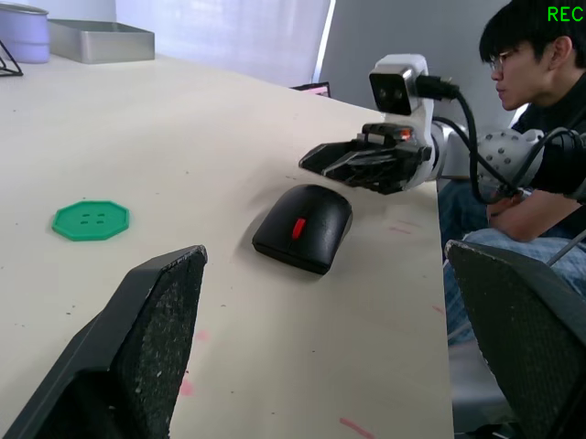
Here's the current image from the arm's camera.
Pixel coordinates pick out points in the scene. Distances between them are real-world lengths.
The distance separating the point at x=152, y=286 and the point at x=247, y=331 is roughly 13.1 centimeters.
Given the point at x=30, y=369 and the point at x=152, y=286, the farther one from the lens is the point at x=30, y=369.
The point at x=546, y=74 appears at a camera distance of 78.0 centimeters.
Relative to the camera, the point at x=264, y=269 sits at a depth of 24.1 centimeters.
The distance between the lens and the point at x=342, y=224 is 27.2 centimeters.
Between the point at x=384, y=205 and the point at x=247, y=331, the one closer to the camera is the point at x=247, y=331.
